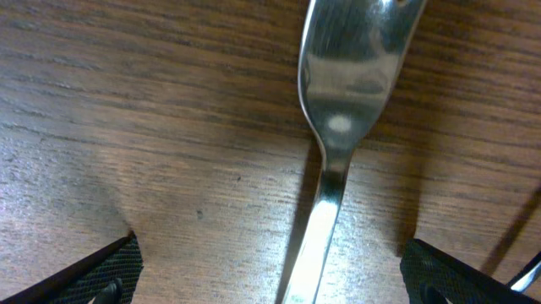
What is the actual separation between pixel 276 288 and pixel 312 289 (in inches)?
0.54

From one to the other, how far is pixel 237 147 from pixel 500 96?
0.075 m

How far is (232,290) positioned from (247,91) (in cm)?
7.8

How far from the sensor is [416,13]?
0.209ft

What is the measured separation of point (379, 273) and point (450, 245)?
1.07 inches

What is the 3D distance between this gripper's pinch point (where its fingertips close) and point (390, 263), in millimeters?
46

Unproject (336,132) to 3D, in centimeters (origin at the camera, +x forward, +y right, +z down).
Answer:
(7.4, 1.8, -0.5)

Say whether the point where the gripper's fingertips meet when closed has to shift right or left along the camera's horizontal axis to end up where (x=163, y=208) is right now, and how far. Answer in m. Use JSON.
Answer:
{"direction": "left", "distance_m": 0.034}

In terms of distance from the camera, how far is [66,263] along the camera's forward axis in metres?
0.100

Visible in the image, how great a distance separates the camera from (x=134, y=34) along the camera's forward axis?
2.69 inches

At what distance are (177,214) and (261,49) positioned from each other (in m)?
0.059

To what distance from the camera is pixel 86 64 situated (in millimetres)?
71

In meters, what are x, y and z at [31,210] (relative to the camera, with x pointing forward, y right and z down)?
(0.090, -0.079, 0.020)

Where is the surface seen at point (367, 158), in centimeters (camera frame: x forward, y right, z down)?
(8.3, 3.0, 0.2)

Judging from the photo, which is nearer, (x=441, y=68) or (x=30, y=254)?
(x=441, y=68)

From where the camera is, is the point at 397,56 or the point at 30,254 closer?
the point at 397,56

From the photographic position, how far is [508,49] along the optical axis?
2.76 inches

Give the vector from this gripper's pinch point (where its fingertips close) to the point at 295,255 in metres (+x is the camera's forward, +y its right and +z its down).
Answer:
(0.004, 0.010, 0.003)

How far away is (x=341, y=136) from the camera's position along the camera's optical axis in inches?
2.96

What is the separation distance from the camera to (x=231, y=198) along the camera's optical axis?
89 millimetres

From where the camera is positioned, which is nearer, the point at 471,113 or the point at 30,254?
the point at 471,113

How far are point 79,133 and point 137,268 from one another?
0.049 metres

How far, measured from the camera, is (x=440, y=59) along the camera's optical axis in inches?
2.79

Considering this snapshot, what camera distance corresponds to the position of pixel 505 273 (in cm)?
10.4
